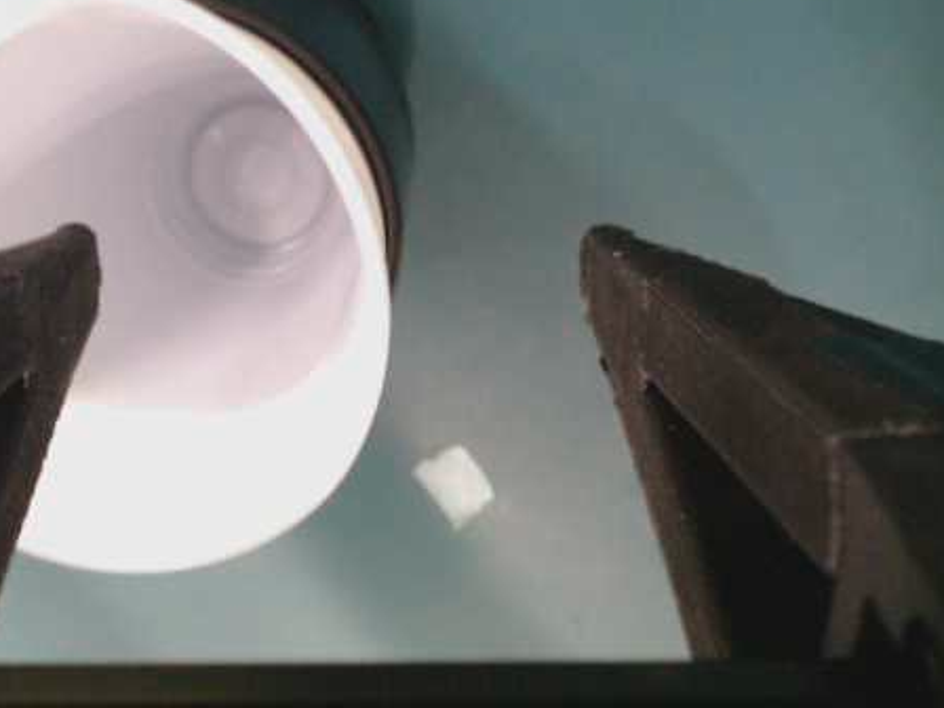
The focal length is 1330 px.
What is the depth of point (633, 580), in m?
0.283
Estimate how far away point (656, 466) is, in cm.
10.8
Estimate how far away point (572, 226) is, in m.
0.254
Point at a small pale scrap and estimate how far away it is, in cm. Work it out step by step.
Location: (451, 477)
Edge pixels: (435, 500), (478, 466)
Size in pixels = √((478 - 435)² + (500 - 466)²) = 55 px
Real size ≈ 1.2 cm
Distance from the camera = focal length × real size / size in pixels = 1330 × 1.2 / 55 = 29.0 cm
